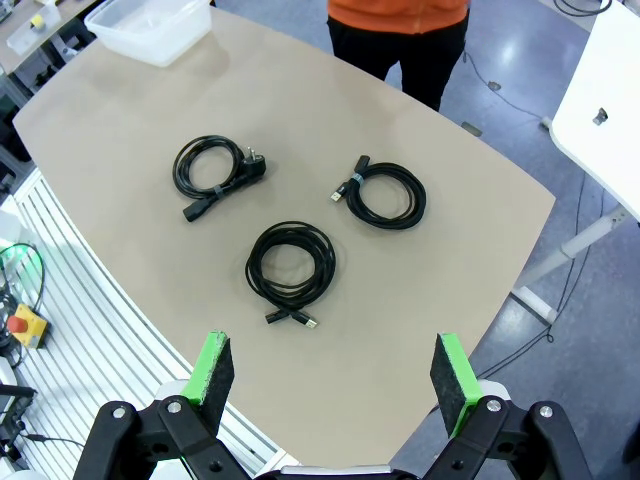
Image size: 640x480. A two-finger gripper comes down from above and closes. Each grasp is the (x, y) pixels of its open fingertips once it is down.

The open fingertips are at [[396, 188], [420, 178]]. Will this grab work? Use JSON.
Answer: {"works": true}

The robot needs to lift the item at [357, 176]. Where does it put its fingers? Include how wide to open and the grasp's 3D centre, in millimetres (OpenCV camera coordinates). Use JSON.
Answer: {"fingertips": [[400, 204], [402, 239]], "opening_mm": 60, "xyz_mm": [123, -41, 542]}

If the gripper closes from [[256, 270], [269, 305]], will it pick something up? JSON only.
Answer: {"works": false, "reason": "too_narrow"}

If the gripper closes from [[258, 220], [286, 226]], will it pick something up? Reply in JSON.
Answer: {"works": false, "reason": "slips"}

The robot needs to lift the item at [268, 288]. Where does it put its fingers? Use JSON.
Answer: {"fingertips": [[246, 298], [278, 276]]}

